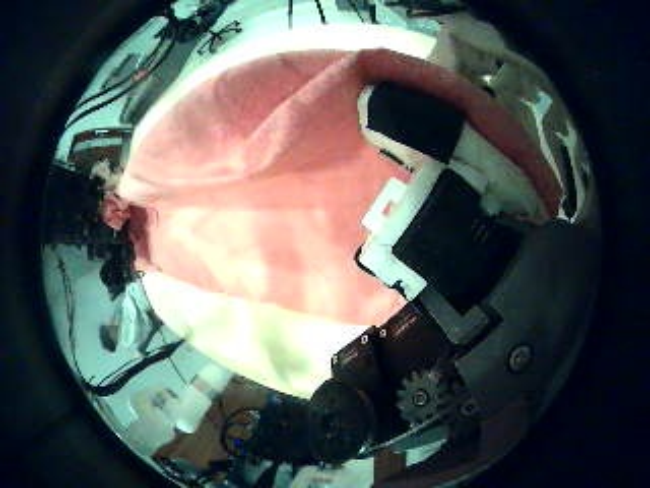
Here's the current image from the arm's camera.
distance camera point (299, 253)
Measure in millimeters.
183 millimeters
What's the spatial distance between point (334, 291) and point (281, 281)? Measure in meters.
0.071 meters
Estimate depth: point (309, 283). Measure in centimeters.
19.0 centimeters
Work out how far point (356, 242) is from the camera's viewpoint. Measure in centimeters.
16.5 centimeters
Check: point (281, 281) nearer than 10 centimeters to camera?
no
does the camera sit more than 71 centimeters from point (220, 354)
no
